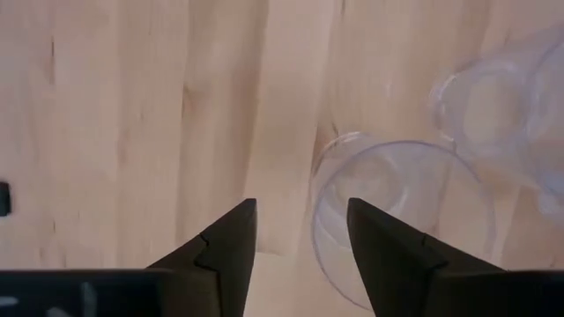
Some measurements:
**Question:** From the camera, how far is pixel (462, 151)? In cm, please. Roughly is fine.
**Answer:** It's about 18 cm away.

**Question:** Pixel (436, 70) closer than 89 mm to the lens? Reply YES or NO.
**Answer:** NO

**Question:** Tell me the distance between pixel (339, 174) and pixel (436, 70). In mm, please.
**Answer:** It's about 87 mm.

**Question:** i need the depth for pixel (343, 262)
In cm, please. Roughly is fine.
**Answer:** 20 cm or so.

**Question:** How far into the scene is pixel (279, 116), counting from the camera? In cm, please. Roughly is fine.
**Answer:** 19 cm, roughly.

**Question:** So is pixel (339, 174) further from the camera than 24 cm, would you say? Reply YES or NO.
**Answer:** NO

